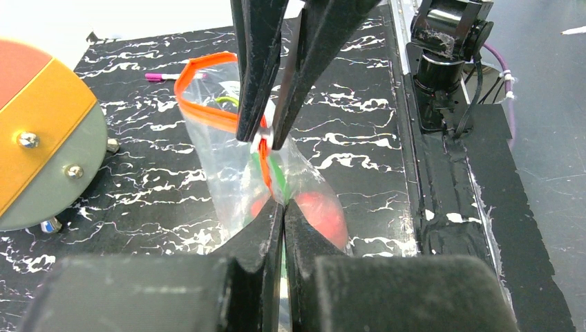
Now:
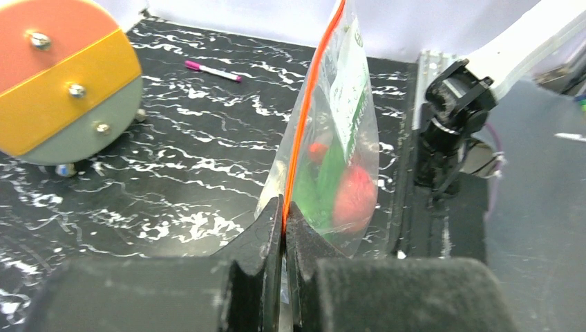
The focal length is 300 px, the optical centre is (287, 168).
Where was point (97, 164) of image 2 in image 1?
[83, 209]
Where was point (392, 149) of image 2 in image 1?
[387, 102]
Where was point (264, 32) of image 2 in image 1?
[218, 20]
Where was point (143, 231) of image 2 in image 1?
hidden
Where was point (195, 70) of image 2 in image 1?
[158, 82]
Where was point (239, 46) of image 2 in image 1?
[197, 42]
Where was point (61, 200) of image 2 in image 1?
[54, 258]
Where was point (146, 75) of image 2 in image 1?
[109, 101]
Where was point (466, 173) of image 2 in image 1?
[474, 103]
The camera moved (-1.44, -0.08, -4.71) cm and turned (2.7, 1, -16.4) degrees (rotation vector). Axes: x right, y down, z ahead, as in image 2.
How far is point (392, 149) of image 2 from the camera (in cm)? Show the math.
In image 1: (387, 102)
Lens distortion: small
Corrected for the turn = (387, 102) rotated by (-2.7, -1, 16.4) degrees = (393, 146)
Parallax in y = 146 - 149 = -3 px, too small to triangulate
Estimated depth: about 52.3 cm
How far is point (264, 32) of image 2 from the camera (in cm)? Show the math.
In image 1: (218, 20)
Lens distortion: small
Corrected for the turn = (218, 20) rotated by (-2.7, -1, 16.4) degrees = (256, 23)
Parallax in y = 23 - 32 = -9 px, too small to triangulate
Estimated depth: about 74.9 cm
